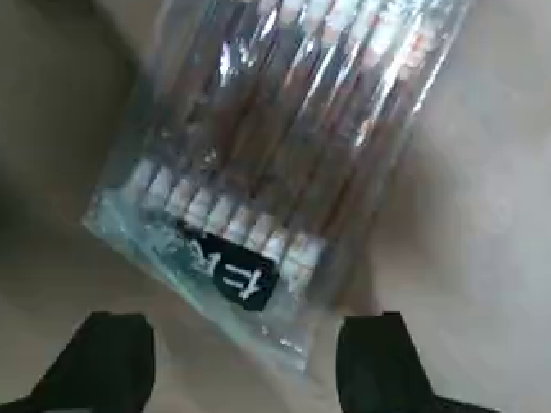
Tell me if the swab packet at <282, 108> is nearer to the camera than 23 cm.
yes
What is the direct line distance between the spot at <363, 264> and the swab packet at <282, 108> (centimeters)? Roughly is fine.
5 cm
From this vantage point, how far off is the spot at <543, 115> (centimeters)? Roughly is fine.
16 cm
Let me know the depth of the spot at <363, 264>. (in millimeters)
182 mm
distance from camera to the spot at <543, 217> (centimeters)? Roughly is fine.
17 cm
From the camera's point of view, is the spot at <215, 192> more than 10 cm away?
yes
